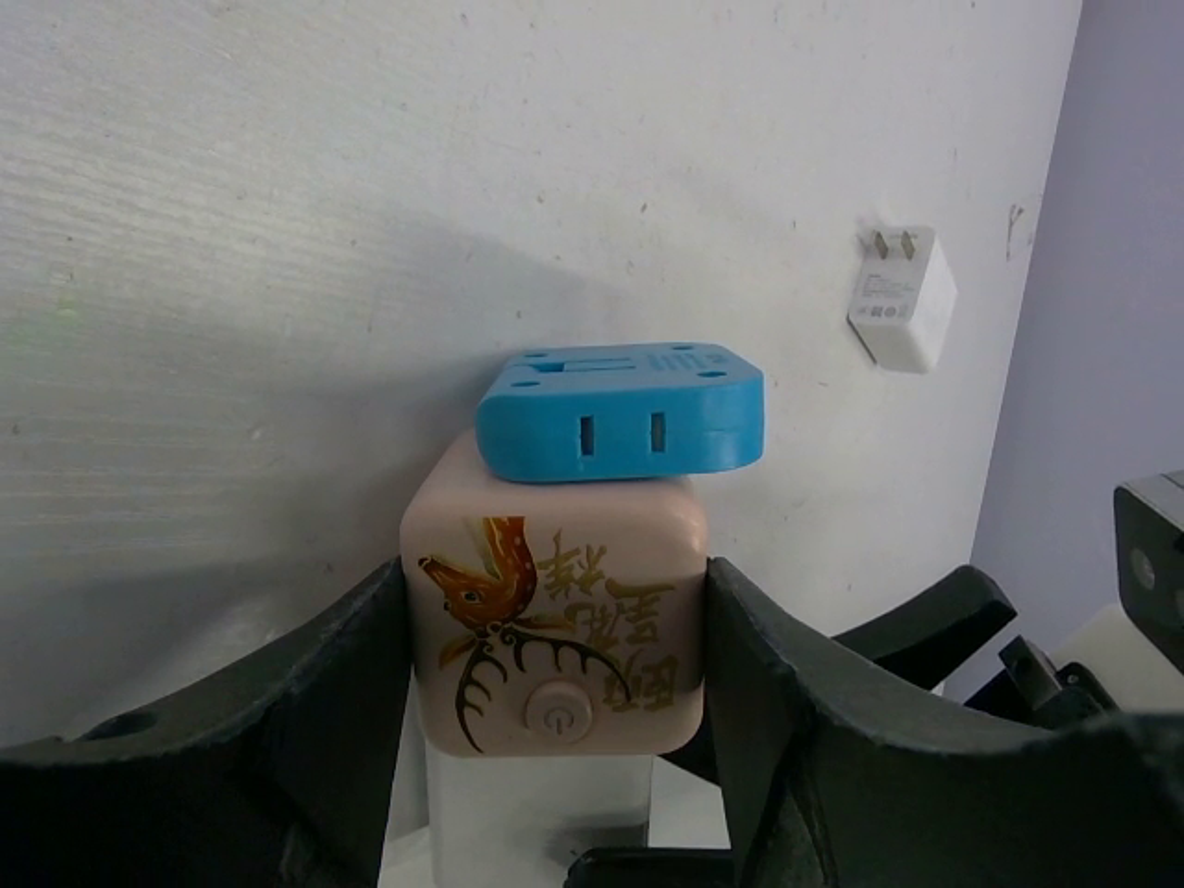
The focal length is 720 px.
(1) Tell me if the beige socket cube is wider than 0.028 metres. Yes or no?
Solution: Yes.
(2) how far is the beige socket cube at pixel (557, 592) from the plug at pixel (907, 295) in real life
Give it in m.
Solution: Looks like 0.278 metres.
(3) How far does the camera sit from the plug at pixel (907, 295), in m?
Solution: It's roughly 0.339 metres from the lens.
